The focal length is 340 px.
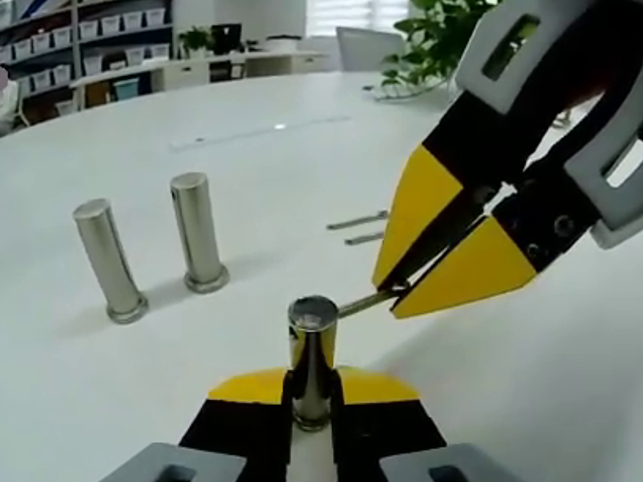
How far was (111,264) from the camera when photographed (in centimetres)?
14.1

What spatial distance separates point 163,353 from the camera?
5.65 inches

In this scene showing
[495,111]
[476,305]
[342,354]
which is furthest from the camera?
[476,305]

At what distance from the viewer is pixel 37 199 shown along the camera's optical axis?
0.269m

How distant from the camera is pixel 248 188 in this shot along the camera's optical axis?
29.3 centimetres

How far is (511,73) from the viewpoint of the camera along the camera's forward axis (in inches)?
2.94

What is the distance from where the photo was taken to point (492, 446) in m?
0.107

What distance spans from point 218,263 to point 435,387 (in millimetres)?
132

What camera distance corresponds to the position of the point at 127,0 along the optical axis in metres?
3.171

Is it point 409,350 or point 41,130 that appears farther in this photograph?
point 41,130

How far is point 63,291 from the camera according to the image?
16.8cm

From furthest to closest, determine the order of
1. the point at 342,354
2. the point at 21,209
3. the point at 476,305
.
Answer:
1. the point at 21,209
2. the point at 476,305
3. the point at 342,354

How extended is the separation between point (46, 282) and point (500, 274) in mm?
253

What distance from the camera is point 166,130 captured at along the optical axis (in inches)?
18.41

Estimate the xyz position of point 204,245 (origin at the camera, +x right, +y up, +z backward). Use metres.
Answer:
(-0.062, -0.003, -0.171)

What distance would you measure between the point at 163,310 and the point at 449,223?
0.490 ft

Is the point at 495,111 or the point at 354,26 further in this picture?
the point at 354,26

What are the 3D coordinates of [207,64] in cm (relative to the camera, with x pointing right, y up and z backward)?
(-91.5, 143.3, -233.8)

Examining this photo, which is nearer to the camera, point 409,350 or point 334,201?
point 409,350

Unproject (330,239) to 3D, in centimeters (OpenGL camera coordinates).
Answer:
(0.7, 0.1, -23.2)

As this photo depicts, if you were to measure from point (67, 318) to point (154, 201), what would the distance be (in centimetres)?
14.4

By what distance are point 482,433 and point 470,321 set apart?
68 millimetres

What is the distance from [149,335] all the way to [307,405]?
0.092 metres
